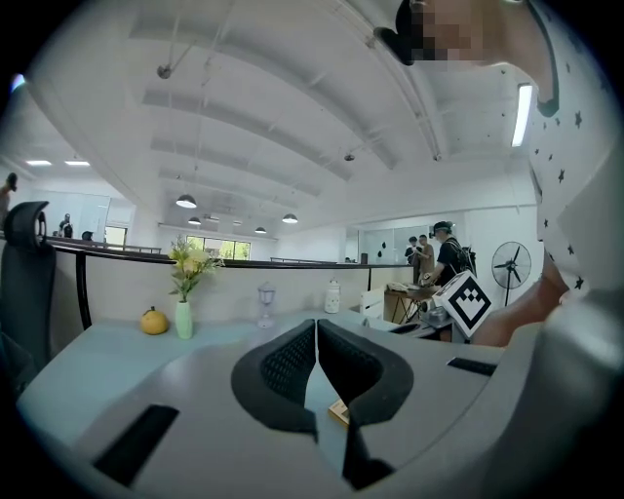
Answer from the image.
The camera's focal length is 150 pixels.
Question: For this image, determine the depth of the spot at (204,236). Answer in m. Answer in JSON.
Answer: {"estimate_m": 4.6}

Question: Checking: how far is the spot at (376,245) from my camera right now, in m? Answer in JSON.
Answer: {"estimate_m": 5.0}

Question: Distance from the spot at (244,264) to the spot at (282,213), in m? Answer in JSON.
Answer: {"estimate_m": 5.6}

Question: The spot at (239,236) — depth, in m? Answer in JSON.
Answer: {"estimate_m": 5.1}

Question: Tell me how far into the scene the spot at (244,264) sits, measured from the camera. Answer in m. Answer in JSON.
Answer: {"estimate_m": 0.6}

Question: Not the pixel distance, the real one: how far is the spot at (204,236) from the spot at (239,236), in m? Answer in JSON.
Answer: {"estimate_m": 1.3}

